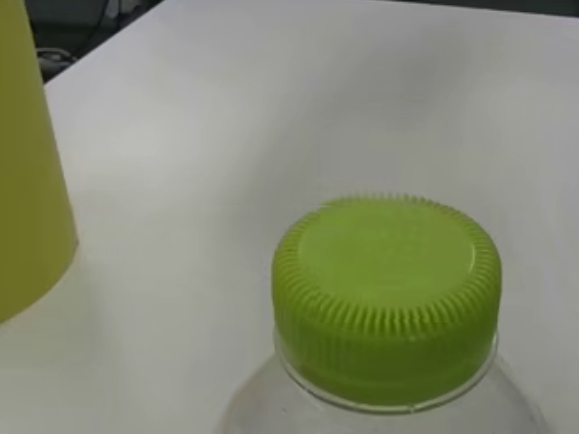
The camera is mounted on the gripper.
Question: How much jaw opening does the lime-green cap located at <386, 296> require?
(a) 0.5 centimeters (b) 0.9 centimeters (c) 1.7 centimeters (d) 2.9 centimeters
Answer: d

